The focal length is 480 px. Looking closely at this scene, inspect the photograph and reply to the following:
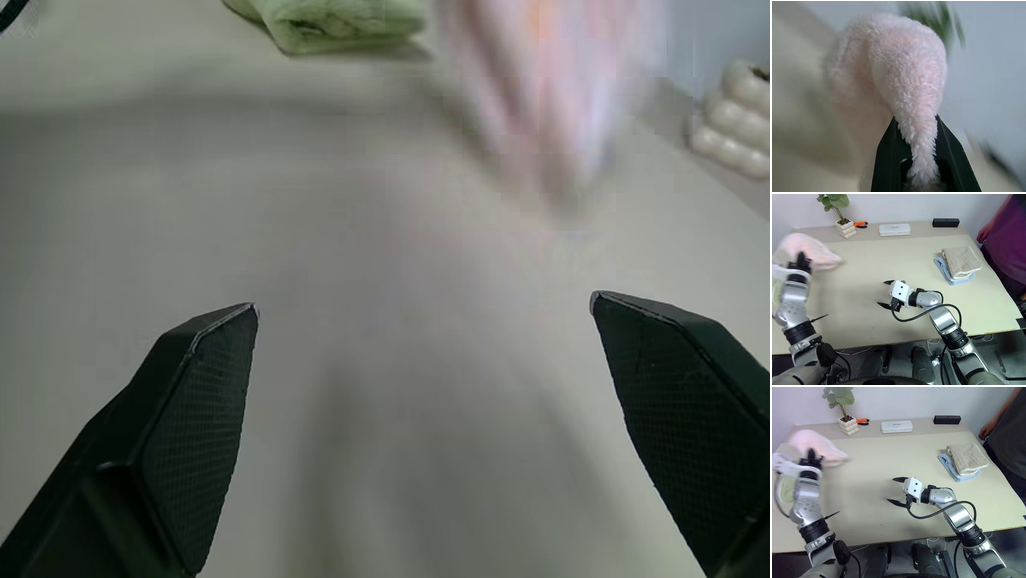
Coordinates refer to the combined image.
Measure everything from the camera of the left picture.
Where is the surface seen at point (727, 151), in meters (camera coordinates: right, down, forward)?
(0.346, -0.136, 0.468)

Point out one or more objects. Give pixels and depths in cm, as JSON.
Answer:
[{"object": "light green towel", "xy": [331, 18], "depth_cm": 37.7}]

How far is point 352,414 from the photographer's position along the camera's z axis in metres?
0.155

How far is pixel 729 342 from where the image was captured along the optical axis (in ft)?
0.228

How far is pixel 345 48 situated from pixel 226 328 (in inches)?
15.20

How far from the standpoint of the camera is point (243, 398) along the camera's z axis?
9.3 centimetres

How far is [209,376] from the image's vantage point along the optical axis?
2.98 inches

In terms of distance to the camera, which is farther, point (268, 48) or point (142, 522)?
point (268, 48)

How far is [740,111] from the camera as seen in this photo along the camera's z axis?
450 mm

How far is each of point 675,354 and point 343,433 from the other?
0.331ft

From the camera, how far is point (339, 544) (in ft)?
0.412

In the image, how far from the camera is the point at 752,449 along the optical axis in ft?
0.201

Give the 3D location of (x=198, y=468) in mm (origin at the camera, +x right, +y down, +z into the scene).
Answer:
(-27, 27, 71)

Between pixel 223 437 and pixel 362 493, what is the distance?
6.9 cm

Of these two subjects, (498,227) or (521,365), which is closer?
(521,365)

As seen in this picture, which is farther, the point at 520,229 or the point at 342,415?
the point at 520,229

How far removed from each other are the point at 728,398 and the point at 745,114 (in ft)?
1.723

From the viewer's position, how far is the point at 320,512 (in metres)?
0.130
